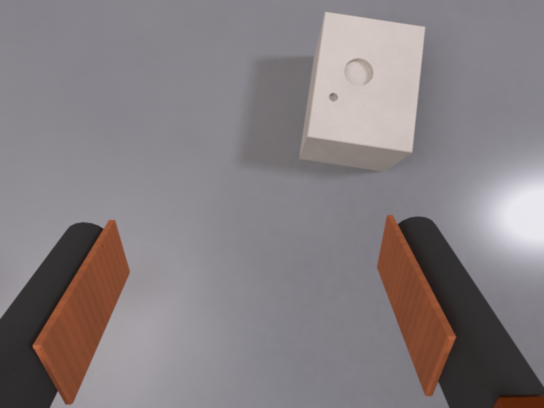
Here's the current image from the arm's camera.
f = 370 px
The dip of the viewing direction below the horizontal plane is 82°.
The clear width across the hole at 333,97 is 0.2 inches.
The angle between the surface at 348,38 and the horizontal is 0°.
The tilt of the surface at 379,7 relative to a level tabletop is 0°.
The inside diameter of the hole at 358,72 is 0.6 inches.
